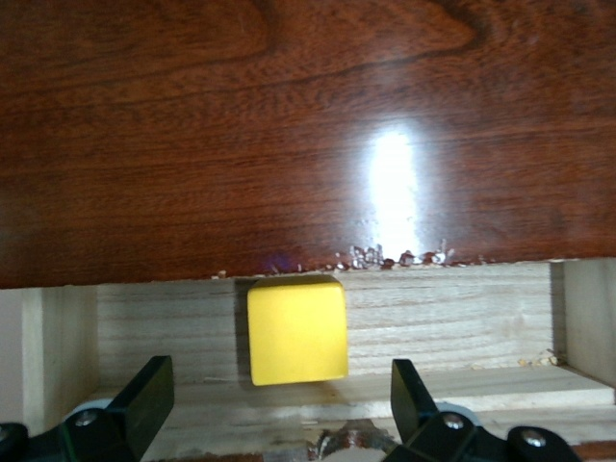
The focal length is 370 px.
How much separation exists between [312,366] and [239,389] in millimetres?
63

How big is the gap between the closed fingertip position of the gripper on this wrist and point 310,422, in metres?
0.05

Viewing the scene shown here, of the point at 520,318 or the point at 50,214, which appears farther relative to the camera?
the point at 520,318

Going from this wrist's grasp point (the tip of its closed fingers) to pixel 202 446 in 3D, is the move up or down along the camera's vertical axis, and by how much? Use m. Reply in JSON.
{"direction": "down", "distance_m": 0.040}

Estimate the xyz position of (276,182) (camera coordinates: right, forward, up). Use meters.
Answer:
(-0.014, 0.152, 0.020)

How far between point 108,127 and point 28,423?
0.14 metres

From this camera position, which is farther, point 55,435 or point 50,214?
point 50,214

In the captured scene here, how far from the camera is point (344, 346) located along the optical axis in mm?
189

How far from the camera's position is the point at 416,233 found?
6.07 inches

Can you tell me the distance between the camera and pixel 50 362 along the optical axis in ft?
0.60

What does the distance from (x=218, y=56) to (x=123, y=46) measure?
0.128ft

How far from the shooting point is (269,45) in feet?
0.51

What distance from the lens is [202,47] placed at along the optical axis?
15.3cm

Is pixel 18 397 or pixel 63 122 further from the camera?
pixel 18 397

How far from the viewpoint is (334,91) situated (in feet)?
0.51

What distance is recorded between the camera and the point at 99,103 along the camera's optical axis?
0.491ft

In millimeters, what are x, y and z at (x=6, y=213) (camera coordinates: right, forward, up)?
(-120, 146, 8)

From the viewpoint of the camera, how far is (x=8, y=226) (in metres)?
0.15

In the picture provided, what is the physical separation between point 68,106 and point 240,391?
0.561 ft

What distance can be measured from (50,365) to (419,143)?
8.08 inches

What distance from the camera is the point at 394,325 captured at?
23.9cm

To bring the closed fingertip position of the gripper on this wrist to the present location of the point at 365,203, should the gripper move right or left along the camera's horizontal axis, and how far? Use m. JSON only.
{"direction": "right", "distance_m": 0.033}

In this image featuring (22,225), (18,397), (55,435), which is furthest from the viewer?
(18,397)

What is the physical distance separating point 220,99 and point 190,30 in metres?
0.03

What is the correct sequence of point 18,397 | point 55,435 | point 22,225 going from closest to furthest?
point 55,435
point 22,225
point 18,397

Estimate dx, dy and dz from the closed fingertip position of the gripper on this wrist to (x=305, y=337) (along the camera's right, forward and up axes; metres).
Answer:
(0.008, 0.023, 0.007)

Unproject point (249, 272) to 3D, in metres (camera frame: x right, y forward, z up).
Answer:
(-0.024, 0.149, -0.016)
